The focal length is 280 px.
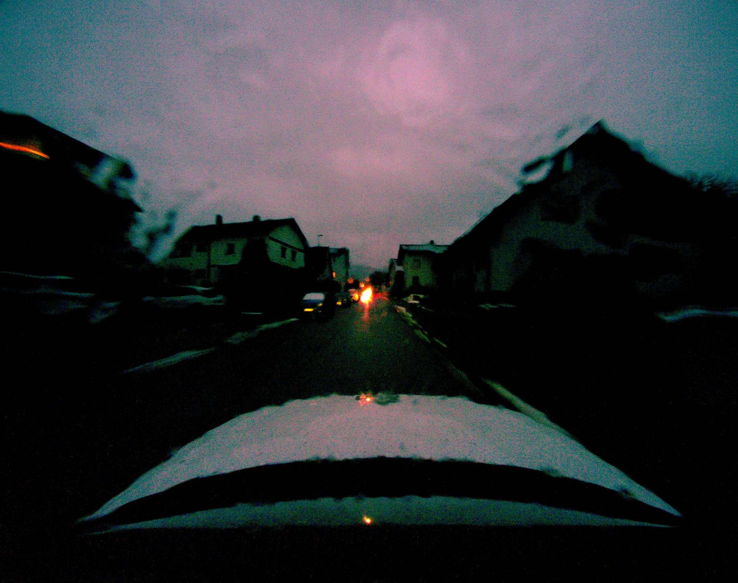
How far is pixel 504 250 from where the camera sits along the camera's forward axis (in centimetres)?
1422

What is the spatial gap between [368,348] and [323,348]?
1.31m

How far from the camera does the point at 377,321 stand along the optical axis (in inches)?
547

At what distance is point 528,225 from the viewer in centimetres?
1427

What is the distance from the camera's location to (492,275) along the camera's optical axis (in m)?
14.2

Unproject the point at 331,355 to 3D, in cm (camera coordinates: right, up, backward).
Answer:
(-106, -162, -688)

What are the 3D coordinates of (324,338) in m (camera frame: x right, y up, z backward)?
(-1.65, -1.57, -9.14)

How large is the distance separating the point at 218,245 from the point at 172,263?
603 cm

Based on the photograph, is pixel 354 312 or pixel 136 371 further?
pixel 354 312

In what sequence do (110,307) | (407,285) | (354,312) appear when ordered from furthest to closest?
(407,285) > (354,312) > (110,307)

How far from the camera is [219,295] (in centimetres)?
1372

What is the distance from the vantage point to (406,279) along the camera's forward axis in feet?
149

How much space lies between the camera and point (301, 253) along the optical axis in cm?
3215

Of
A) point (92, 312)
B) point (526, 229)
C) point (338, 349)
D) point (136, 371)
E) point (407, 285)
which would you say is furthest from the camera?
point (407, 285)

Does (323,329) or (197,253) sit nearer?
(323,329)

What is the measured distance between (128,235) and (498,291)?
67.6ft

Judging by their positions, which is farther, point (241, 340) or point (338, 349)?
point (241, 340)

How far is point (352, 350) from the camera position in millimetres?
7201

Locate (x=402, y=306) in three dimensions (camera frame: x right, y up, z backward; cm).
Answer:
(234, -136, -2263)

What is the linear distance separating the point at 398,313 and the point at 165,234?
2685 centimetres

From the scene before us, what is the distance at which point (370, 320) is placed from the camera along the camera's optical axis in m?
14.4

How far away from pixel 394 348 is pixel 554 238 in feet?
38.9

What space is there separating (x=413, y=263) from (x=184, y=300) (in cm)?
3640
